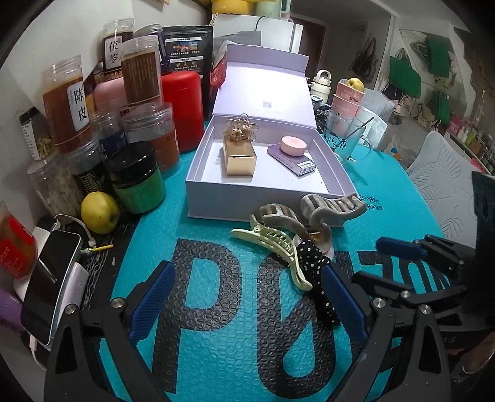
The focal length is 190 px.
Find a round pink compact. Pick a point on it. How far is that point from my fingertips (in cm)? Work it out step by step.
Where the fingertips would meet: pixel (246, 258), depth ≈ 13.1 cm
Round pink compact: pixel (291, 145), depth ≈ 32.6 cm
Forward = object depth - fingertip depth = 32.6 - 13.1 = 19.5 cm
Right of the fingertips ≈ 8.2 cm
Down from the fingertips ≈ -15.0 cm
Distance = sqrt(forward^2 + right^2 + down^2) = sqrt(19.5^2 + 8.2^2 + (-15.0)^2) = 25.9 cm
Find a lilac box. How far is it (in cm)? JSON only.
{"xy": [265, 85], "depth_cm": 38.2}
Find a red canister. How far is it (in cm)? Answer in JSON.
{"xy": [181, 87], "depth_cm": 25.4}
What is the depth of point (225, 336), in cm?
14.5
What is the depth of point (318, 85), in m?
0.736
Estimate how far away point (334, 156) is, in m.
0.291
